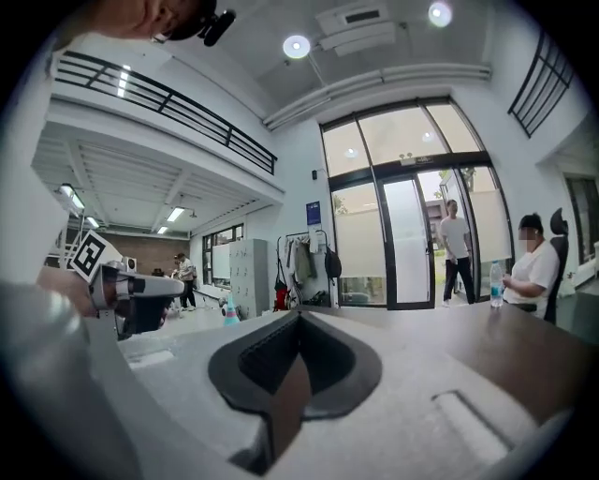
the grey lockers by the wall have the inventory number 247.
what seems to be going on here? someone seems to be setting up or trying out hand-held grippers at a table.
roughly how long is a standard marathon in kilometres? about 42 km
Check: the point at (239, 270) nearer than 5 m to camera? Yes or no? yes
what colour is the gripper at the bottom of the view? black
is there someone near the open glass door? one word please yes
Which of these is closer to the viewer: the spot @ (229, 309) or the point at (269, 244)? Looking at the spot @ (229, 309) and the point at (269, 244), the camera sits closer to the spot @ (229, 309).
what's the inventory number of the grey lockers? the lockers' inventory number is 247.
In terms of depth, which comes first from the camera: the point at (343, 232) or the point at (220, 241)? Looking at the point at (343, 232) and the point at (220, 241), the camera sits closer to the point at (343, 232).
